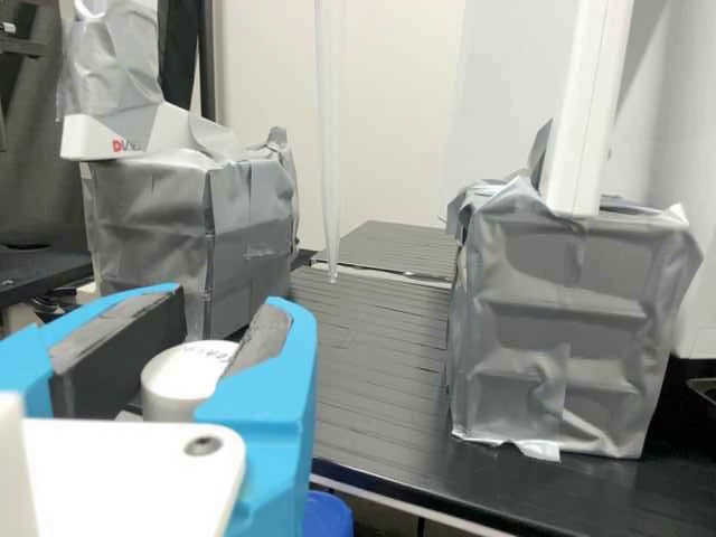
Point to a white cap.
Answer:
[178, 379]

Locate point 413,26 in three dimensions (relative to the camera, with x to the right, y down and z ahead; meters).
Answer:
(0.103, -0.494, 1.001)

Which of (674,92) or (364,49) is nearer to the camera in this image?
(674,92)

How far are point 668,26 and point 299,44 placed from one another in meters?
0.978

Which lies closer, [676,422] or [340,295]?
[676,422]

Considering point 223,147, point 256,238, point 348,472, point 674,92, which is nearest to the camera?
point 348,472

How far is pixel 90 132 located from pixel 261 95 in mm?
948

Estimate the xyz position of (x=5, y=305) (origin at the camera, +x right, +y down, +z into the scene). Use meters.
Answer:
(-0.233, 0.025, 0.321)

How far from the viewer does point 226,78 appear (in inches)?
46.62

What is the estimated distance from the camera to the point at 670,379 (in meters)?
0.245

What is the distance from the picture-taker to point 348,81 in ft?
3.529

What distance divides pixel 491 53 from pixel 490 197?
0.303 metres

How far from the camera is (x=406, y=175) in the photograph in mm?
1083

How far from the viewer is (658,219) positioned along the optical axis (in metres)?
0.200

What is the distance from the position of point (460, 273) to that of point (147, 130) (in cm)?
21.5

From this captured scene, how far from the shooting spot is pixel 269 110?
1.164 meters

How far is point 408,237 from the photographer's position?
0.639 meters

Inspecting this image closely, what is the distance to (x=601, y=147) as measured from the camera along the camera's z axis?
0.635ft
